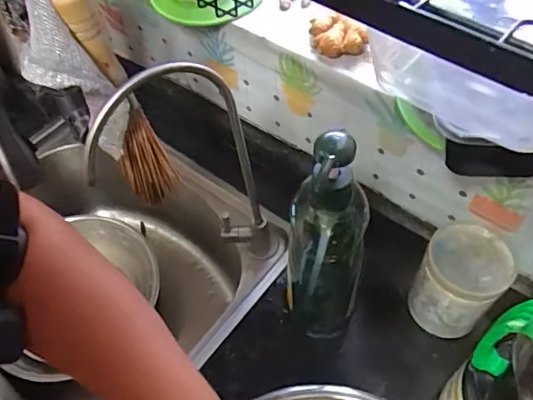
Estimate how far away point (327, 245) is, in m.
0.442
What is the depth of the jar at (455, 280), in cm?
53.1
